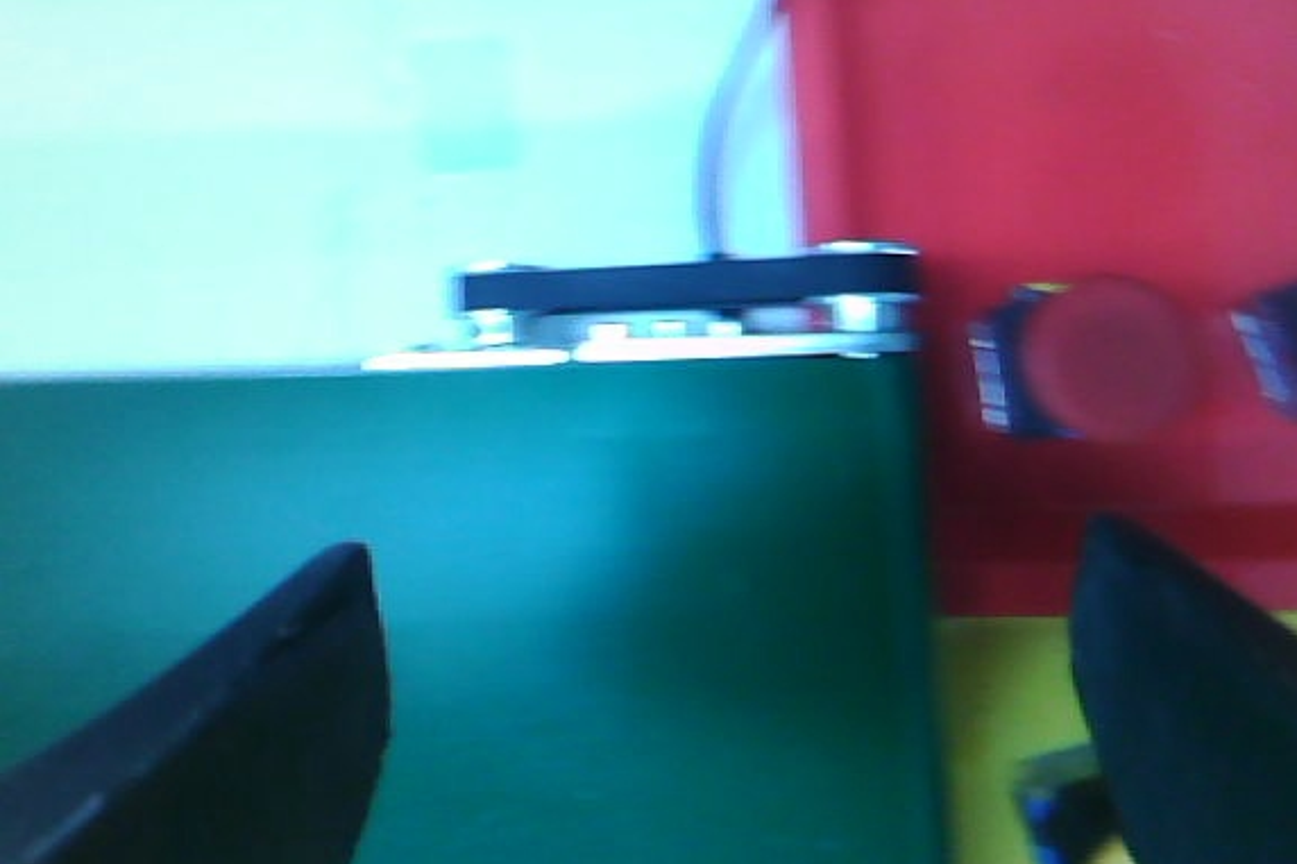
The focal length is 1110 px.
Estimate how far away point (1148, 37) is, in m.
0.330
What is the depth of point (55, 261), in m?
0.335
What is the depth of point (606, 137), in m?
0.335
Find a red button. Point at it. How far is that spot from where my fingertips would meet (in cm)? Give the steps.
Where the fingertips would meet: at (744, 618), depth ≈ 11.7 cm
Red button: at (1109, 348), depth ≈ 24.8 cm
Ahead = object depth - fingertip depth = 24.8 - 11.7 = 13.1 cm
Right of the fingertips ≈ 8.4 cm
Down from the fingertips ≈ -2.4 cm
Total distance = sqrt(ahead^2 + right^2 + down^2) = sqrt(13.1^2 + 8.4^2 + (-2.4)^2) = 15.7 cm
